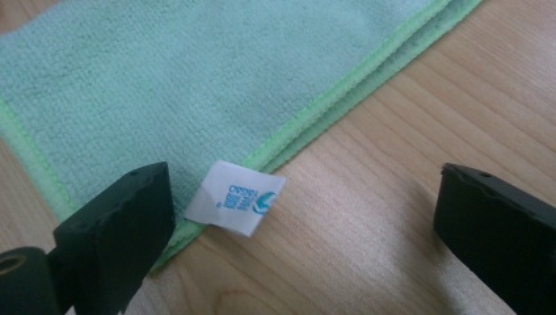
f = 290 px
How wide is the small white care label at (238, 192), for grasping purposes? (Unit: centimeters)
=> 2.5cm
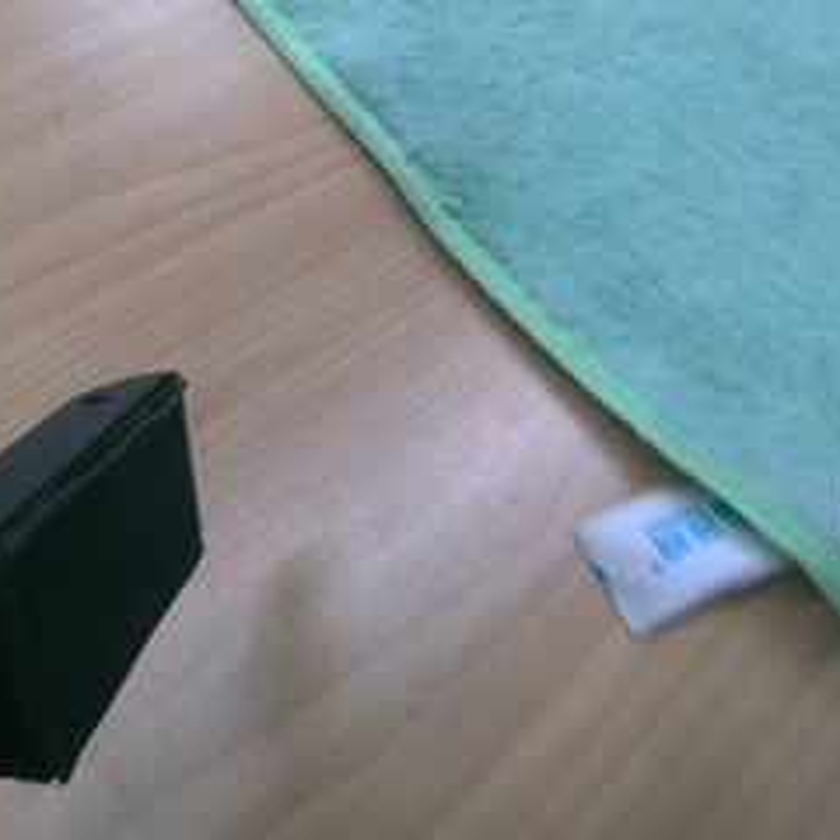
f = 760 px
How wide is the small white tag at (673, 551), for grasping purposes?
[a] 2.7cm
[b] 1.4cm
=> a
